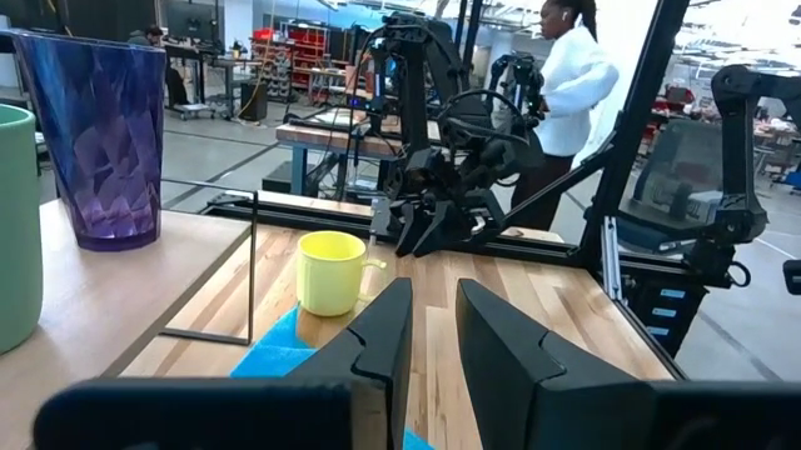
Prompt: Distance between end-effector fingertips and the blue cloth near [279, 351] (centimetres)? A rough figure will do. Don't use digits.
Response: Twenty-nine centimetres

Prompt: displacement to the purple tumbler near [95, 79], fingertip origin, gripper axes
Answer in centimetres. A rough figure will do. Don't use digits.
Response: Left: twenty-two centimetres; up: six centimetres; forward: nineteen centimetres

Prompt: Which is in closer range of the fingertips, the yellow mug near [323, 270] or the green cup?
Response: The green cup

